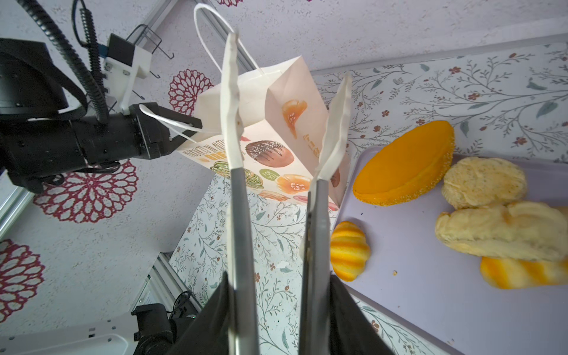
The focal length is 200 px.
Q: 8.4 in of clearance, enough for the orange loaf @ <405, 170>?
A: yep
